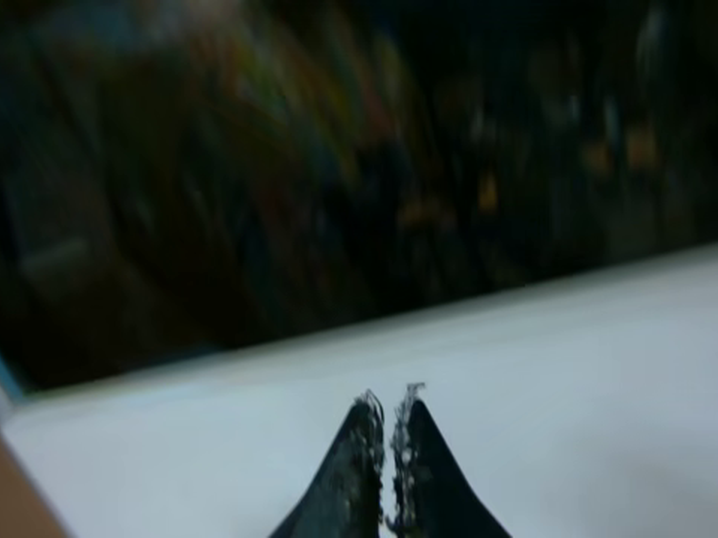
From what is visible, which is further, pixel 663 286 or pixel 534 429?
pixel 534 429

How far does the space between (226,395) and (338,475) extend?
71.5cm

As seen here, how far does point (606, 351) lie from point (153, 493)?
0.791m

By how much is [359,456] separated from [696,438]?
0.647 metres

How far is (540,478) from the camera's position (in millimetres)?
632

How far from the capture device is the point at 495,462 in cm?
64.2

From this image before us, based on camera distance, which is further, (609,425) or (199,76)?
(199,76)

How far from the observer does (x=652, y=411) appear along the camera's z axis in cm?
55.4

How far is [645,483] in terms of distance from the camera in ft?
1.940

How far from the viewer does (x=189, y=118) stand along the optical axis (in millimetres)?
884

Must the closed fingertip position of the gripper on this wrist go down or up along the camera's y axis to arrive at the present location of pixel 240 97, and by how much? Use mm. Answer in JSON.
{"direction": "up", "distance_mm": 337}

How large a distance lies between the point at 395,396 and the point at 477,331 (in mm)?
149

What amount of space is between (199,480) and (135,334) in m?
0.276

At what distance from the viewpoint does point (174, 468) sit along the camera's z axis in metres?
0.834

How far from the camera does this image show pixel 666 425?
555 millimetres

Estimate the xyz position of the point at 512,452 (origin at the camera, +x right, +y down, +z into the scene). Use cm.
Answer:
(20.1, 24.0, 62.9)

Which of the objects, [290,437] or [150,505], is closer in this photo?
[290,437]

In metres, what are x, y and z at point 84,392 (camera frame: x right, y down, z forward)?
(-0.492, 0.221, 0.885)

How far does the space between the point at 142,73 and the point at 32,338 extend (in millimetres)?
539

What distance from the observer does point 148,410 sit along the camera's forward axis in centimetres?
79.6

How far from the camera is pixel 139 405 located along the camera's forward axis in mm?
798

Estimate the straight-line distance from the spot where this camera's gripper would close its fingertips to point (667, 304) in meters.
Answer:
0.526

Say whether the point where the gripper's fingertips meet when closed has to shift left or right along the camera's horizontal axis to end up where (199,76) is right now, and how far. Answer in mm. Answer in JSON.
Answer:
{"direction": "left", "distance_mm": 284}

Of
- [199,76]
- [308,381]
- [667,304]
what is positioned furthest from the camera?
[199,76]

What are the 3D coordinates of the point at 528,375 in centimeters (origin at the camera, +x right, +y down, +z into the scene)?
(20.7, 13.0, 58.2)

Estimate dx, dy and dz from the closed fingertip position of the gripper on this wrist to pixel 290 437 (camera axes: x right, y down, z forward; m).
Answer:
(-0.104, 0.217, 0.634)

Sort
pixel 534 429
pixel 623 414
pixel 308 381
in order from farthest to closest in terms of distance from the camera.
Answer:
pixel 308 381
pixel 534 429
pixel 623 414
